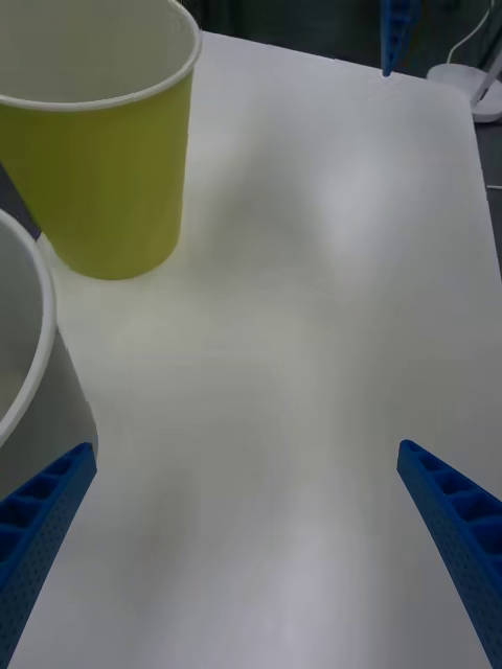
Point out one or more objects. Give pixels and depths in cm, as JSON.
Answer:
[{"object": "green bin", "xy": [106, 157], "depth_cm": 32.5}]

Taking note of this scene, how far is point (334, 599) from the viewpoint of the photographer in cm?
35.1

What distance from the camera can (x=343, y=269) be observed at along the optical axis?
1.754ft

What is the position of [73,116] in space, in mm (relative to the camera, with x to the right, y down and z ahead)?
(-121, -152, 282)

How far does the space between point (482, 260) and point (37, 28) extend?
58.6 cm

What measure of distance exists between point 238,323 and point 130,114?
243 mm

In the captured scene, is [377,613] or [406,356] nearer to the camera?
[377,613]

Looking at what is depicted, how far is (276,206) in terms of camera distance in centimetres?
57.7

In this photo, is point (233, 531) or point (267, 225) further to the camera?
point (267, 225)

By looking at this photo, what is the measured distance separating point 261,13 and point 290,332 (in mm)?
2809

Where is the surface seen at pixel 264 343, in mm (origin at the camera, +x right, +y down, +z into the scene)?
(17, 7, 468)

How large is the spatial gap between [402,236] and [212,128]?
339 mm

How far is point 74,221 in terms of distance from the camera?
1.270 ft

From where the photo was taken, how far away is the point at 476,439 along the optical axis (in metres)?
0.438

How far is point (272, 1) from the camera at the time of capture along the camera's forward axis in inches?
101.05

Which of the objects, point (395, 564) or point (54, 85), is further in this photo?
point (54, 85)

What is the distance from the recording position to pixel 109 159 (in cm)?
32.7

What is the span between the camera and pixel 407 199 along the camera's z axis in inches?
24.27
